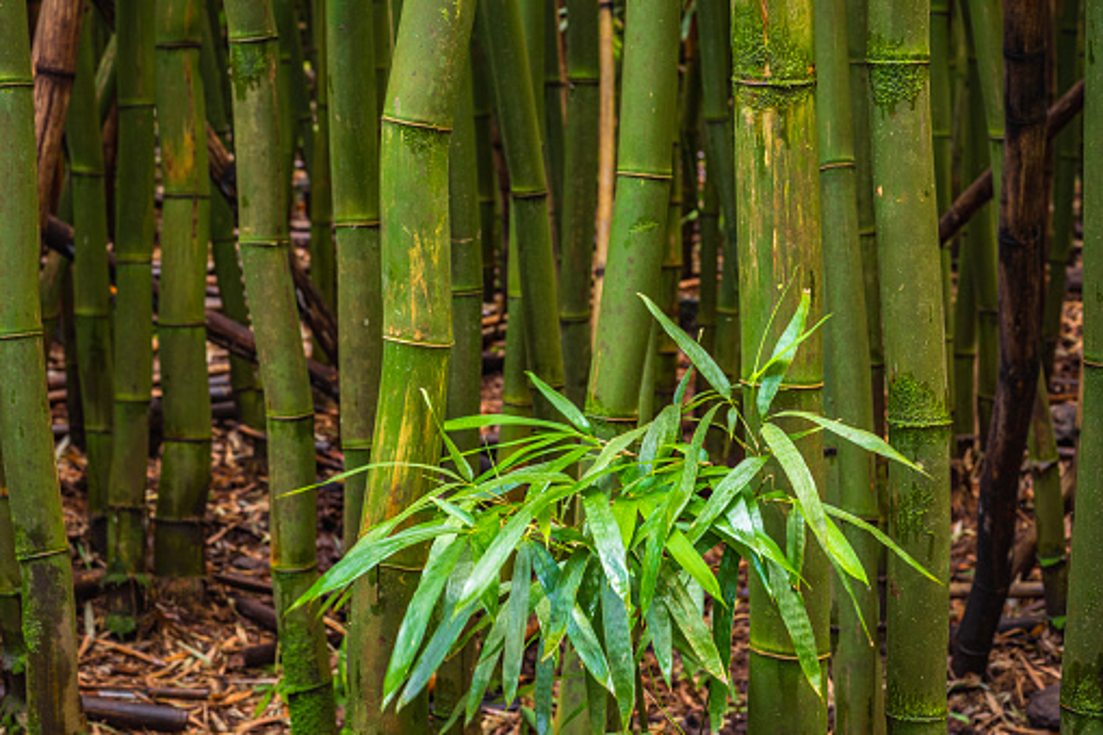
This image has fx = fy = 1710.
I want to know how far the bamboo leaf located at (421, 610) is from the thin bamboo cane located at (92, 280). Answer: Approx. 161cm.
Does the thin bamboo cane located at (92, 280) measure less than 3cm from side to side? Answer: No.
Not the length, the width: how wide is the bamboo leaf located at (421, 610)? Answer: Approx. 2cm.
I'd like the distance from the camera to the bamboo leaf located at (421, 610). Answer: Approx. 161cm.
